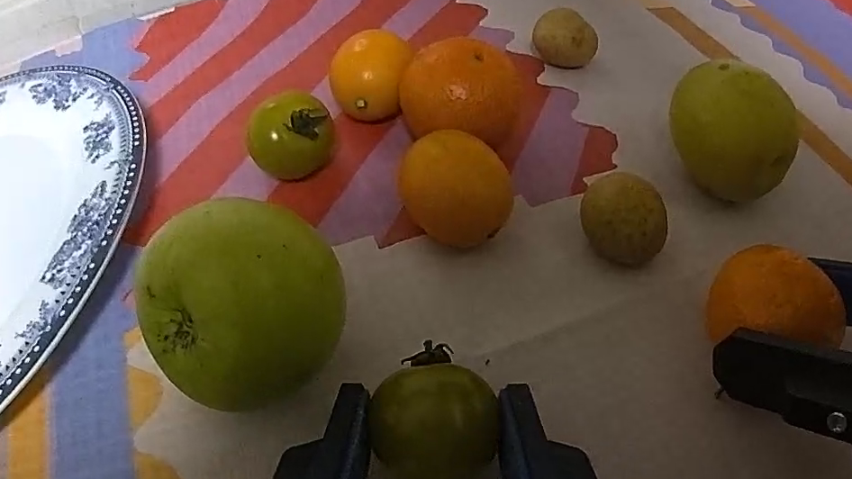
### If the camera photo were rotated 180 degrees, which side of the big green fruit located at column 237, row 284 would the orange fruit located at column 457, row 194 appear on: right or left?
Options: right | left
left

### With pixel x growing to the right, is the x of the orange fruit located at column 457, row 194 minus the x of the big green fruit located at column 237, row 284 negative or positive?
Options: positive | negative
positive

